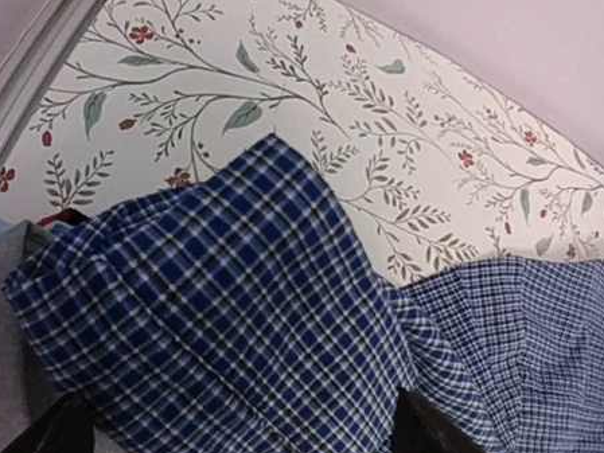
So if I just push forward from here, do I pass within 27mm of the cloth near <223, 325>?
yes

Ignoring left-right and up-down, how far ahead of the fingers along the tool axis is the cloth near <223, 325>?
roughly 17mm

